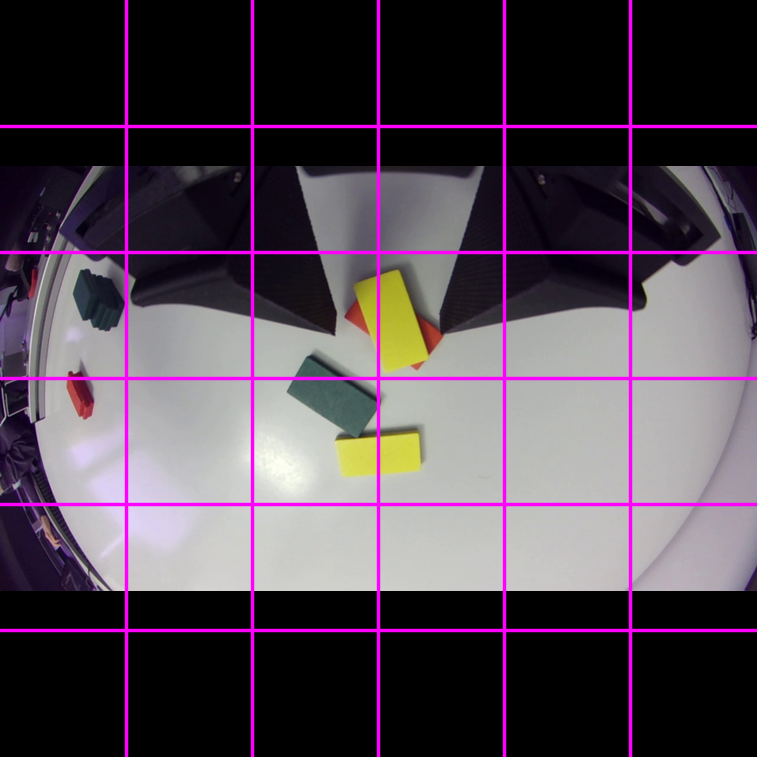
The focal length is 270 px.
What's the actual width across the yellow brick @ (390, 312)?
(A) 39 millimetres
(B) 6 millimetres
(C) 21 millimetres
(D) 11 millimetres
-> (C) 21 millimetres
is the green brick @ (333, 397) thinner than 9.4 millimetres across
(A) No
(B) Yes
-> (A) No
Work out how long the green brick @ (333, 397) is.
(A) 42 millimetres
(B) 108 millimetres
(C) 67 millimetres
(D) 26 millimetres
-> (A) 42 millimetres
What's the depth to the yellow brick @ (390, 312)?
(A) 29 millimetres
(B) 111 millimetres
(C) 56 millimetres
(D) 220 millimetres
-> (B) 111 millimetres
